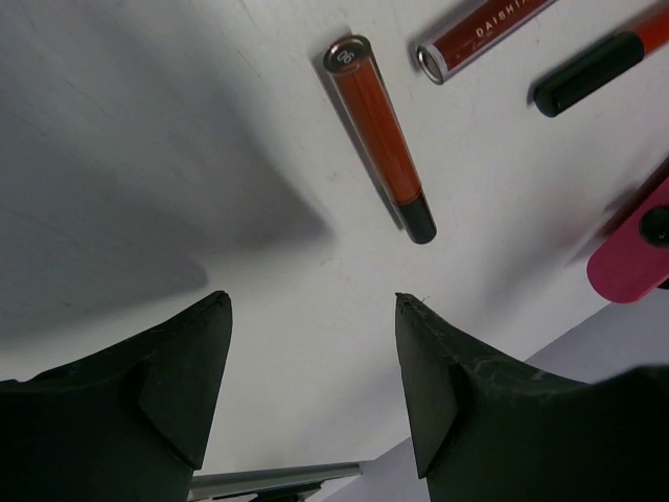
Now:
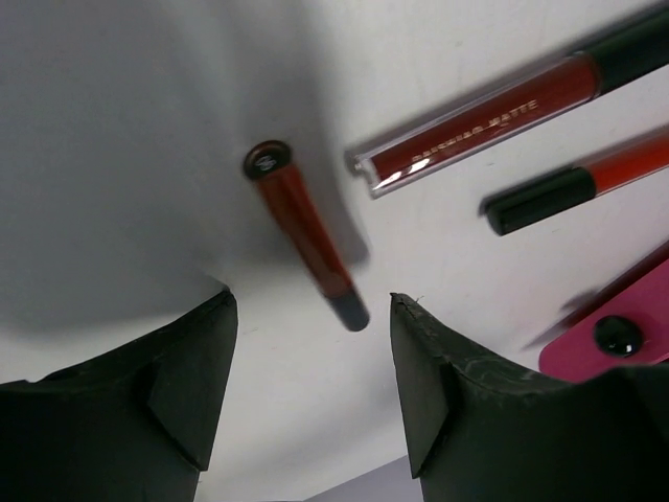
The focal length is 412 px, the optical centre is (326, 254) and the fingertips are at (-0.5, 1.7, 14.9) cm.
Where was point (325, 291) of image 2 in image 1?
[395, 197]
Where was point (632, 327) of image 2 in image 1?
out of view
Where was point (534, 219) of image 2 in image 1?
[585, 92]
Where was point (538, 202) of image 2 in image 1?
[588, 74]
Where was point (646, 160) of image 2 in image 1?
out of view
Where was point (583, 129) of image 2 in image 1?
out of view
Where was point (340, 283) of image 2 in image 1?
[409, 189]
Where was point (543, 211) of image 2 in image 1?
[593, 84]
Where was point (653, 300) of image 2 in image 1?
out of view
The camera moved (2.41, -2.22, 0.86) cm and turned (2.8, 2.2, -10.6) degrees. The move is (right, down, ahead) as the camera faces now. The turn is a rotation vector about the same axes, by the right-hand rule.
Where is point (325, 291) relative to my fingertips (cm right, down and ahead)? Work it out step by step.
Same point in image 1: (395, 197)
Lens distortion: small
With the camera's turn undone = (395, 197) rotated by (-2.8, -2.2, 10.6) degrees = (386, 230)
Parallax in x = 386 - 325 = 61 px
Pixels from centre = 386 - 326 = 60 px
Depth = (focal length · move right - pixels from centre · move ahead) / parallax = (412 · 2.41 - 60 · 0.86) / 61 = (992.92 - 51.6) / 61 = 941.32 / 61 = 15.4 cm
Right of the camera = (x - centre x) · depth / focal length = (325 - 326) · 15.4 / 412 = 0.0 cm
Down from the camera = (y - centre y) · depth / focal length = (291 - 254) · 15.4 / 412 = 1.4 cm
From the fingertips = (right, down, depth) - fingertips = (0.0, 1.4, 15.4) - (-0.5, 1.7, 14.9) = (0.5, -0.3, 0.5) cm
Would the fingertips close on that exact spot? maybe
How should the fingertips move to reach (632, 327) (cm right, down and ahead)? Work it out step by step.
Same point in image 1: out of view, so can't triangulate
Depth by eye ≈ 28.4 cm
Right of the camera ≈ 21.4 cm
Down from the camera ≈ 5.1 cm
From the fingertips = (right, down, depth) - fingertips = (21.4, 5.1, 28.4) - (-0.5, 1.7, 14.9) = (21.9, 3.4, 13.5) cm
Would the fingertips close on that exact spot? no
